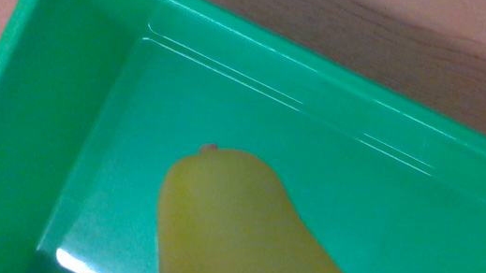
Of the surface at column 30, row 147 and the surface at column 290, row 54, the surface at column 290, row 54 is higher.
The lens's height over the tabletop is 46.4 centimetres.
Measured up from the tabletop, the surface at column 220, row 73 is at 0.0 centimetres.
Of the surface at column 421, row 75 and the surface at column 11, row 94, the surface at column 421, row 75 is lower.
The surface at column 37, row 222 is 1.8 centimetres above the tabletop.
